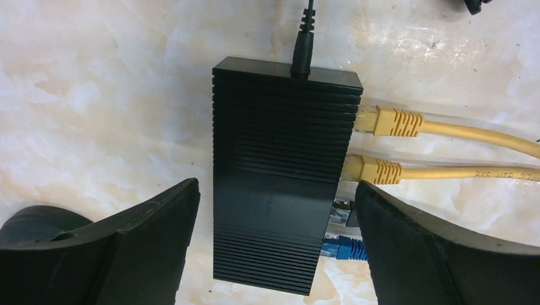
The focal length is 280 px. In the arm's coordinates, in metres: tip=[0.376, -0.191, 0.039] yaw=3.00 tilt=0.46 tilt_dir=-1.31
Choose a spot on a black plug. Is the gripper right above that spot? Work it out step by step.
Black plug: pixel (302, 54)
Where the gripper would land: (274, 188)
Error right in the image ≈ 0.011 m
Error up in the image ≈ 0.068 m
Image right, in the arm's axes = (cos(yaw), sin(yaw)) = (cos(3.00), sin(3.00)) = (-0.990, 0.141)
Image up, in the arm's axes = (-sin(yaw), cos(yaw)) = (-0.141, -0.990)
Move = error right · image right + error up · image up = 0.011 · (-0.990, 0.141) + 0.068 · (-0.141, -0.990) = (-0.020, -0.066) m
Target = tip + move = (0.376, -0.191) + (-0.020, -0.066) = (0.356, -0.257) m
Distance to move = √((-0.020)² + (-0.066)²) = 0.069 m
Lined up (within 0.02 m)? 0.069 ≥ 0.02, so no
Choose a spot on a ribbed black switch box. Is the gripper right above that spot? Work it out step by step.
Ribbed black switch box: pixel (286, 117)
Where the gripper would land: (274, 188)
Error right in the image ≈ 0.006 m
Error up in the image ≈ 0.042 m
Image right, in the arm's axes = (cos(yaw), sin(yaw)) = (cos(3.00), sin(3.00)) = (-0.990, 0.141)
Image up, in the arm's axes = (-sin(yaw), cos(yaw)) = (-0.141, -0.990)
Move = error right · image right + error up · image up = 0.006 · (-0.990, 0.141) + 0.042 · (-0.141, -0.990) = (-0.012, -0.041) m
Target = tip + move = (0.376, -0.191) + (-0.012, -0.041) = (0.364, -0.232) m
Distance to move = √((-0.012)² + (-0.041)²) = 0.043 m
Lined up (within 0.02 m)? 0.043 ≥ 0.02, so no
